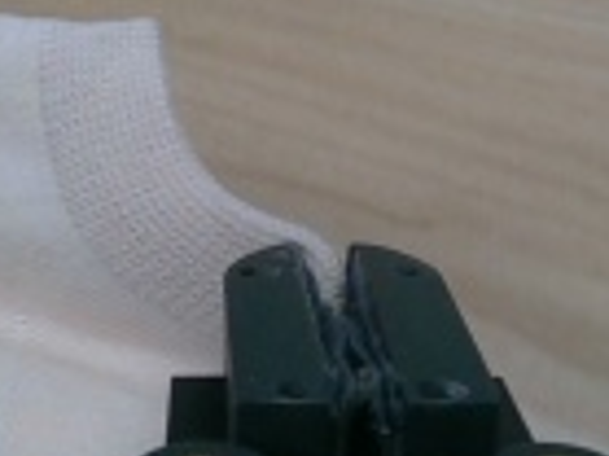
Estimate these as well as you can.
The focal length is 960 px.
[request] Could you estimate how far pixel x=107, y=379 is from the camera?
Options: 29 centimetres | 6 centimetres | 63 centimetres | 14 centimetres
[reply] 14 centimetres
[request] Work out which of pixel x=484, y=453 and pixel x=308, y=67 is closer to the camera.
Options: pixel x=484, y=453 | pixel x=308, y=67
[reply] pixel x=484, y=453
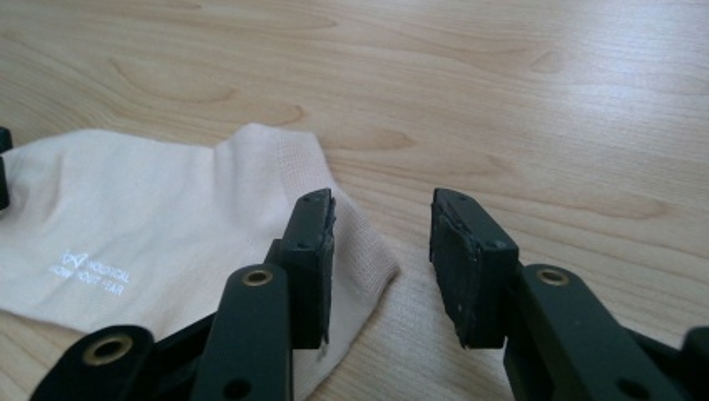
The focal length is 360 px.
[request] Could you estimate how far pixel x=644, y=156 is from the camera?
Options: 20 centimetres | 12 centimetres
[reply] 12 centimetres
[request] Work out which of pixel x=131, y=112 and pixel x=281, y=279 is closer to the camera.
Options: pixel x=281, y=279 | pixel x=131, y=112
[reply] pixel x=281, y=279
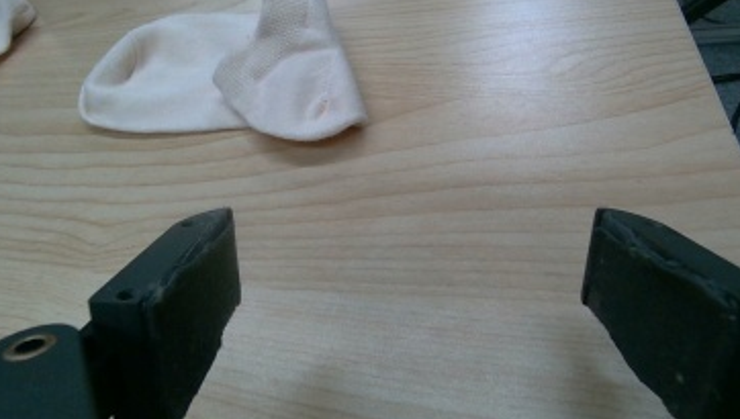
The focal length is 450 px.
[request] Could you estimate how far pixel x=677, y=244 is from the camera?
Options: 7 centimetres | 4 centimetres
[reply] 7 centimetres
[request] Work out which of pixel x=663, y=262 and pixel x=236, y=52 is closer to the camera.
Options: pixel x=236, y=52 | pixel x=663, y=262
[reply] pixel x=663, y=262
